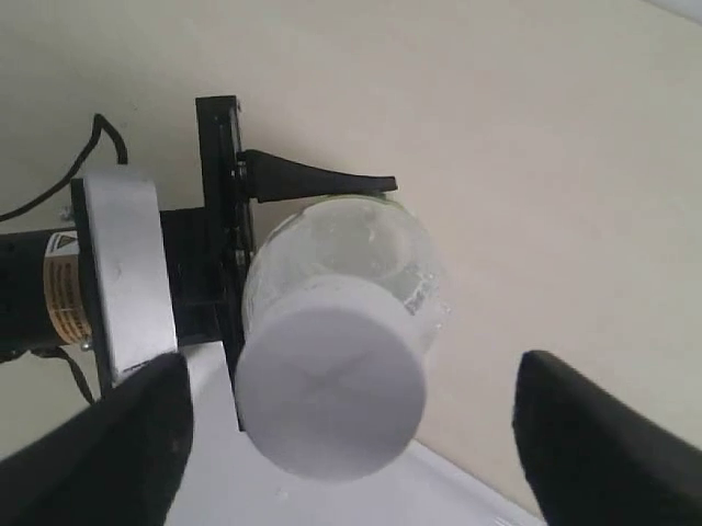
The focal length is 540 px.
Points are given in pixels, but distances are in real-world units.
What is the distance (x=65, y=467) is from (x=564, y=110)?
0.333m

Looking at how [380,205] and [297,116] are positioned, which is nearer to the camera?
[380,205]

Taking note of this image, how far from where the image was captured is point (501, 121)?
34.0cm

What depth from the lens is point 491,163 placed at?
13.21 inches

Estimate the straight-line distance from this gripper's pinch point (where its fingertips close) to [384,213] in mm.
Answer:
71

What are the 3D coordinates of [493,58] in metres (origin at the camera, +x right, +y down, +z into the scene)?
(0.091, -0.117, 0.347)

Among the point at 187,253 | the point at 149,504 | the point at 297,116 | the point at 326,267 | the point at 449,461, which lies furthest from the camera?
the point at 297,116

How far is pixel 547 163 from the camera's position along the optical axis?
0.332 metres

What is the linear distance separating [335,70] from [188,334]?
0.201 m

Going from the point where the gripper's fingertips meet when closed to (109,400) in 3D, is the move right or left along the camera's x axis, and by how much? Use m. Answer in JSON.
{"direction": "left", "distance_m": 0.043}

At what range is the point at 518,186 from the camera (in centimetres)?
33.2

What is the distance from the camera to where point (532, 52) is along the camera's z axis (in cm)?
34.5

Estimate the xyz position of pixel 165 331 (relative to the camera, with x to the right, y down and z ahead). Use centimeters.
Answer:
(-6.3, 3.1, 18.6)

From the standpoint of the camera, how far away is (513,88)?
1.123 feet

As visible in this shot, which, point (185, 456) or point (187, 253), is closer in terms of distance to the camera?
point (185, 456)

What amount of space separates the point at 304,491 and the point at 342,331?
0.244 m

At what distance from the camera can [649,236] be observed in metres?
0.319

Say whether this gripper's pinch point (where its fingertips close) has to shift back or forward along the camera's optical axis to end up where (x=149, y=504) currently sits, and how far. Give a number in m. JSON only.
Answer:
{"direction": "back", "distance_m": 0.034}

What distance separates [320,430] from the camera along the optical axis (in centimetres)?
10.7

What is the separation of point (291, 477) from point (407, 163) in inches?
7.88

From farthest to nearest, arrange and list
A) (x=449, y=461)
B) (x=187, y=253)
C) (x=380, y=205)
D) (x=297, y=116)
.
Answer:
1. (x=297, y=116)
2. (x=449, y=461)
3. (x=187, y=253)
4. (x=380, y=205)

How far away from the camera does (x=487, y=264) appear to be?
0.325 meters

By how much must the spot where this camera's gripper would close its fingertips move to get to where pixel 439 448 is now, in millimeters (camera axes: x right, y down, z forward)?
(49, 84, 190)

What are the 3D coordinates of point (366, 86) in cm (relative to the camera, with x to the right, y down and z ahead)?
(1.1, -10.1, 35.2)

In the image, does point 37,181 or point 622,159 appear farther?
point 37,181

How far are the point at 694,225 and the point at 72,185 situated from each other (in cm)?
32.4

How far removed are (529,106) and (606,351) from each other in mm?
153
